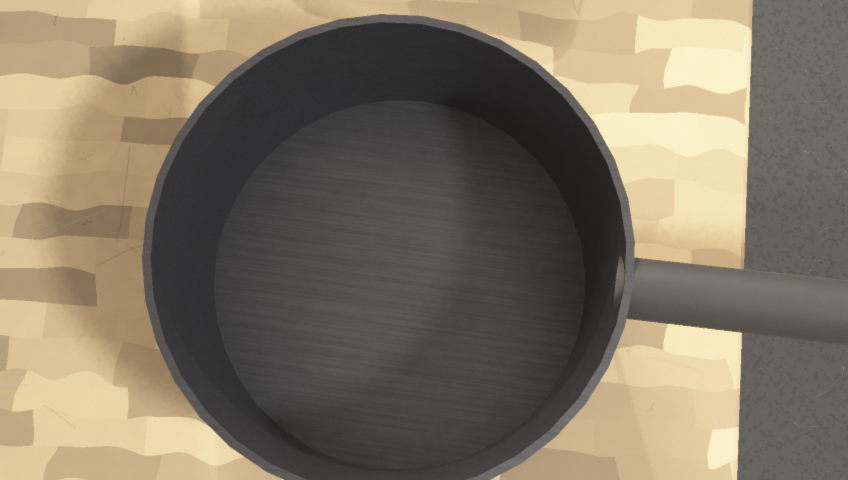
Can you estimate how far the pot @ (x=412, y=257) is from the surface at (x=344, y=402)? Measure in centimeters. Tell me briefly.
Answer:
Just about 6.8 centimetres.
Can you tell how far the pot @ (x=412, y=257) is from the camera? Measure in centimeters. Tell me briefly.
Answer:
46.4 centimetres, roughly.
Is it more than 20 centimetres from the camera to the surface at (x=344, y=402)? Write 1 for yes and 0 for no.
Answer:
1
